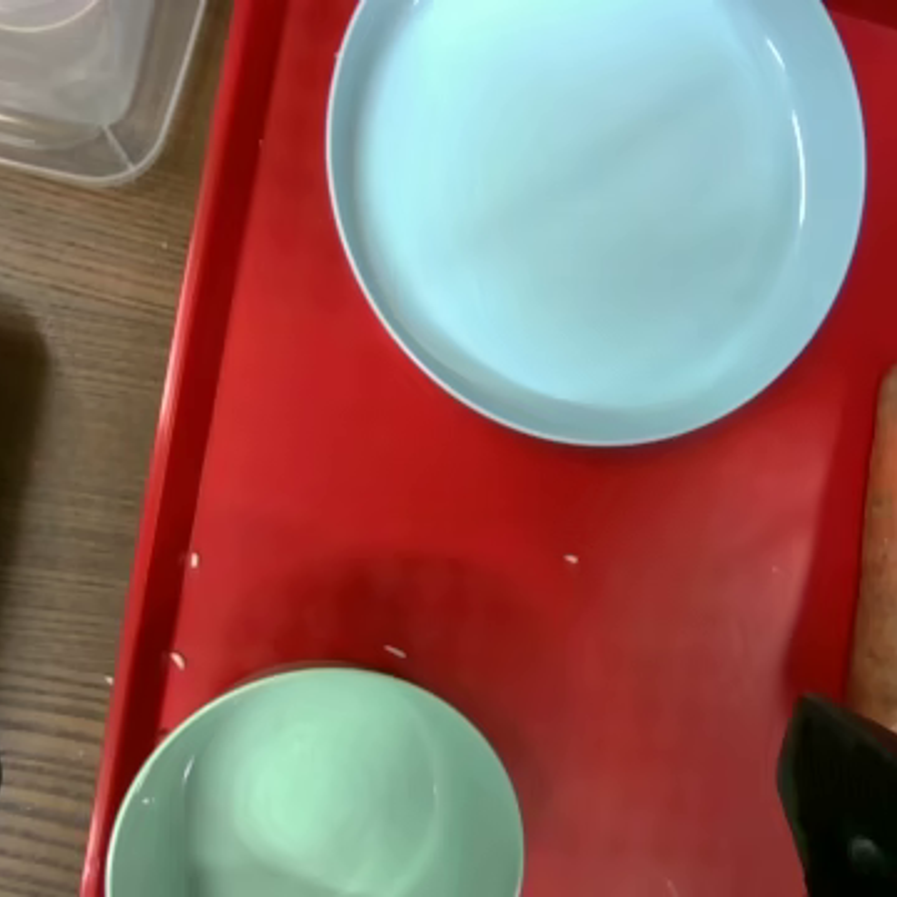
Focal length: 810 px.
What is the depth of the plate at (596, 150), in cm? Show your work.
Real size ~ 18.0 cm
Edges: (337, 223), (858, 223)
Apparent size = 858 - 337 = 521 px
Distance = focal length * real size / apparent size = 810 * 18.0 / 521 = 28.0 cm
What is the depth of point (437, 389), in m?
0.28
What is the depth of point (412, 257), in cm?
26.8
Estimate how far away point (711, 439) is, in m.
0.29
